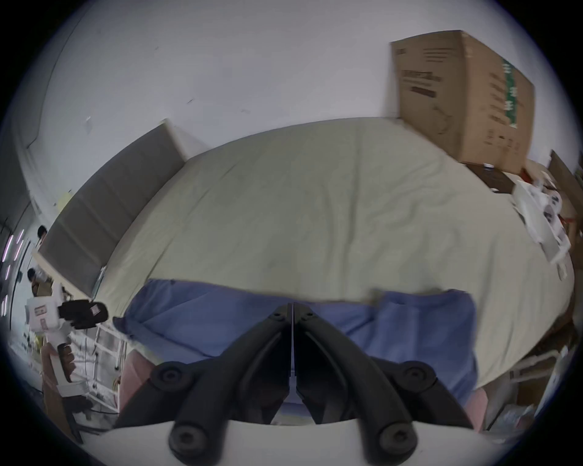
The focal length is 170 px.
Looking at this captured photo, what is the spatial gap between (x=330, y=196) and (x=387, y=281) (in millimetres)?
227

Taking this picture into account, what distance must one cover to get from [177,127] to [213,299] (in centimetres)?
128.4

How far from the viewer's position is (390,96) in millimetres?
692

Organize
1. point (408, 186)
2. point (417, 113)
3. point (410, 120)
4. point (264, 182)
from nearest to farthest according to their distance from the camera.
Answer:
point (408, 186), point (264, 182), point (417, 113), point (410, 120)

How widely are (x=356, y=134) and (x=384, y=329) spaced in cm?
71.2

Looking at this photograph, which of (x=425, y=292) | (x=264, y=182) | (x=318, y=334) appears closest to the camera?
(x=318, y=334)

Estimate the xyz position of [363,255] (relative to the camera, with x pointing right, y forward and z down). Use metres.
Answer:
(0.119, 0.269, 0.037)

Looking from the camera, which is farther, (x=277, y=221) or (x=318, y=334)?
(x=277, y=221)

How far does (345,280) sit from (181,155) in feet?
4.42

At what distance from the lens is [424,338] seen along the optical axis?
149 mm

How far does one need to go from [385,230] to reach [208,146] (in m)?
1.24

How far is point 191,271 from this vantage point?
1.092ft

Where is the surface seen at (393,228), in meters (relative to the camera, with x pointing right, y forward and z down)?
(0.189, 0.287, -0.008)

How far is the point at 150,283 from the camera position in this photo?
0.34 meters

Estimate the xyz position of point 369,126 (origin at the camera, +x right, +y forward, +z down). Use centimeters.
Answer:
(36.7, 67.1, -50.2)

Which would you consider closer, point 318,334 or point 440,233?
point 318,334

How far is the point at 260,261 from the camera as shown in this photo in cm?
31.0

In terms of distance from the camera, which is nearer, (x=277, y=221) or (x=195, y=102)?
(x=277, y=221)

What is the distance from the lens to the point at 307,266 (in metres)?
0.28

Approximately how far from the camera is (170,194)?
682mm

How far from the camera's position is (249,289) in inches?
10.89

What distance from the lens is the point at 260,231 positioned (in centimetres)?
36.2

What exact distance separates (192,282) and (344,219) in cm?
33.3
